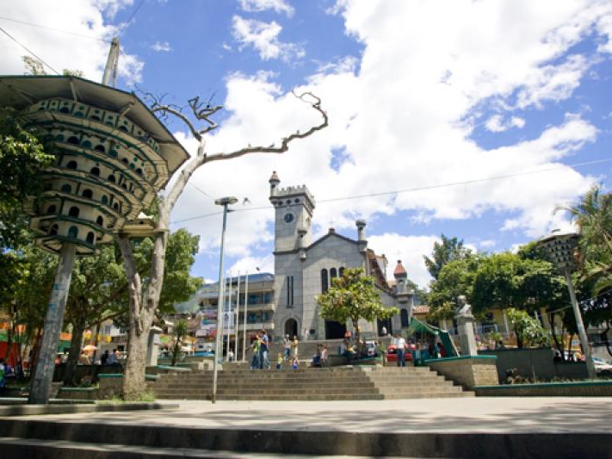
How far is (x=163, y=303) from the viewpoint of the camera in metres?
24.4

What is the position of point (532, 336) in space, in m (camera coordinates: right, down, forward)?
(11.84, 5.60, 22.13)

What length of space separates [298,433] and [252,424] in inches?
41.5

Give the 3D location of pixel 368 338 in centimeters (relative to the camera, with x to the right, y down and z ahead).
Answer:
(521, 905, 3473)

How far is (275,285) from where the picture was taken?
39699 mm

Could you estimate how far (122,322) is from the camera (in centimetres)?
2861

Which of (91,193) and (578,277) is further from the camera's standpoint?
(578,277)

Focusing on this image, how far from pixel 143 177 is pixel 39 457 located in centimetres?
716

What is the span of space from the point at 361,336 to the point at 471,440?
32.3 meters

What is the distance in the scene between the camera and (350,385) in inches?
579

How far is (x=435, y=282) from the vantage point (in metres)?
43.7

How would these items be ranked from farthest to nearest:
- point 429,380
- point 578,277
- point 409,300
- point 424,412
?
point 409,300 > point 578,277 > point 429,380 > point 424,412

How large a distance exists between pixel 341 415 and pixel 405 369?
1103 centimetres

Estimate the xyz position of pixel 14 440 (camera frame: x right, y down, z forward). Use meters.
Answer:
(-3.91, 2.82, 5.41)

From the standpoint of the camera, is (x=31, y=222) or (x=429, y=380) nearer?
(x=31, y=222)

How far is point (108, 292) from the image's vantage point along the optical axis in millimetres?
22675

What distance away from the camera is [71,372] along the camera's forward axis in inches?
851

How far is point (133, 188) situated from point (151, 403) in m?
5.27

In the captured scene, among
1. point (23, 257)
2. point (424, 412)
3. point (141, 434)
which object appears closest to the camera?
point (141, 434)

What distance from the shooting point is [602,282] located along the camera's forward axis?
19.7m

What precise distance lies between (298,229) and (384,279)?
14589 mm

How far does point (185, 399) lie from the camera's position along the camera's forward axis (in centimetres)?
1608

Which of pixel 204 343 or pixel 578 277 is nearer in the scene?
pixel 578 277
